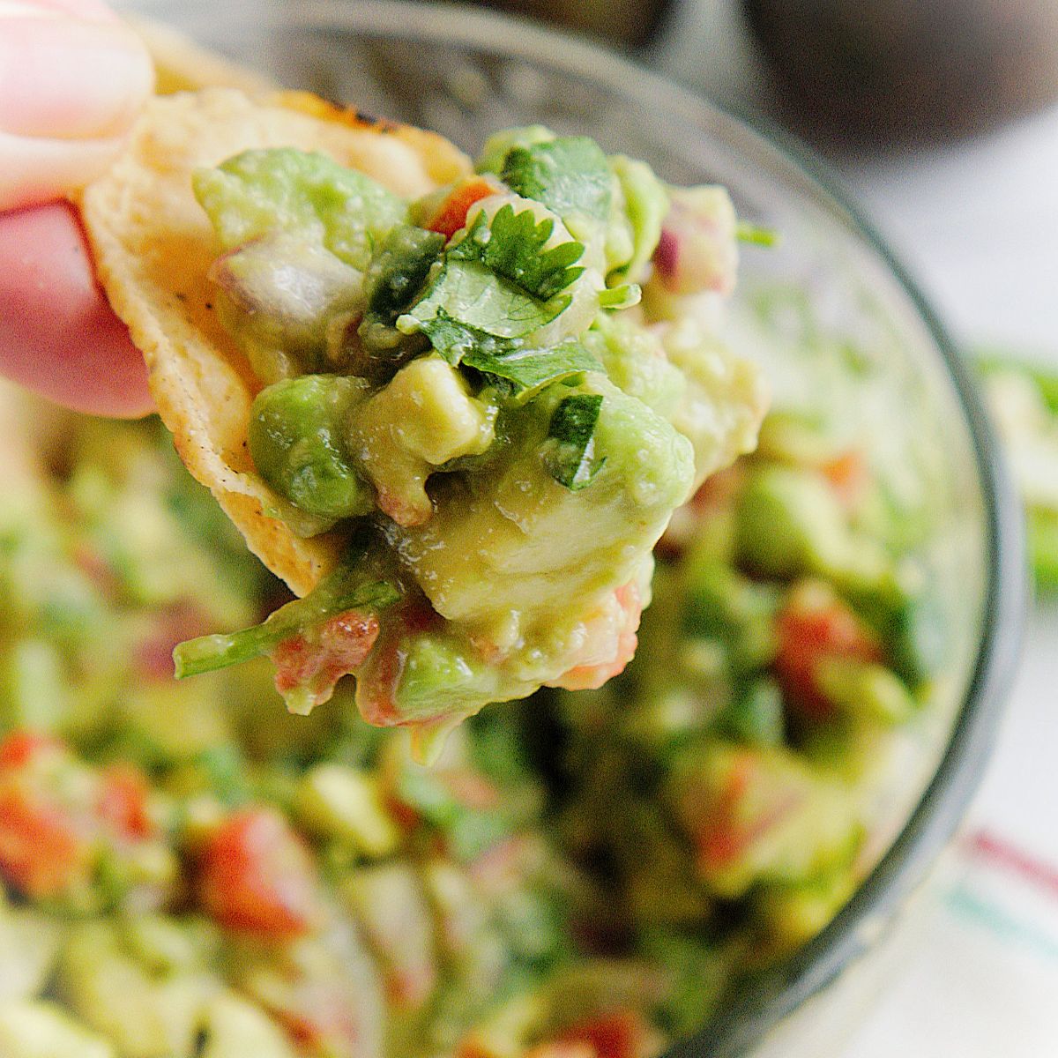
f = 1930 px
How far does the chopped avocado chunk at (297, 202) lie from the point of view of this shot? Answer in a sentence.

The chopped avocado chunk at (297, 202) sits about 16.4 cm away.

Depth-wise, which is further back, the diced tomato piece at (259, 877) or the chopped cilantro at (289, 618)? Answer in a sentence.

The diced tomato piece sits farther back.

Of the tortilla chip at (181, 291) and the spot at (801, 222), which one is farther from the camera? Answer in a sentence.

The spot at (801, 222), it's more distant.

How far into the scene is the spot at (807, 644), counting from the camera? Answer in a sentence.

That's 25.1 cm.

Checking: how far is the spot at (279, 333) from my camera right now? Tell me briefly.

Close to 15.9 cm.

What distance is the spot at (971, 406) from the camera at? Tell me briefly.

Depth: 23.7 cm.

